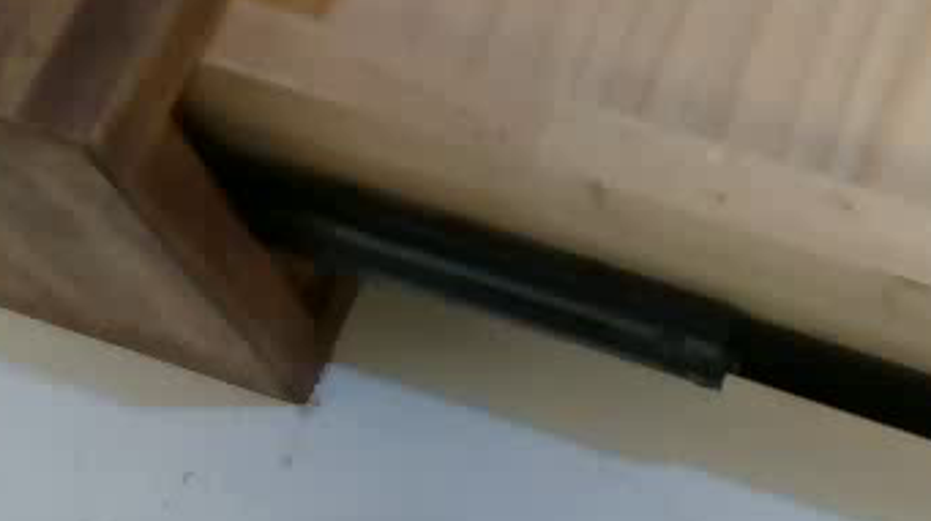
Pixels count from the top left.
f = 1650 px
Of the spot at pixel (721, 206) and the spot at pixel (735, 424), the spot at pixel (735, 424) is lower.
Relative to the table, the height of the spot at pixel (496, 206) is 4 inches.
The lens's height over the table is 15 inches.
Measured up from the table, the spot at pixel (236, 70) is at 5 inches.
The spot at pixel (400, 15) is 1 inch above the table.
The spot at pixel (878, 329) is 4 inches above the table.
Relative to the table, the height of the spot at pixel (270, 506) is 0 inches.
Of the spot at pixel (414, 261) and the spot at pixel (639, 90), the spot at pixel (639, 90) is lower.
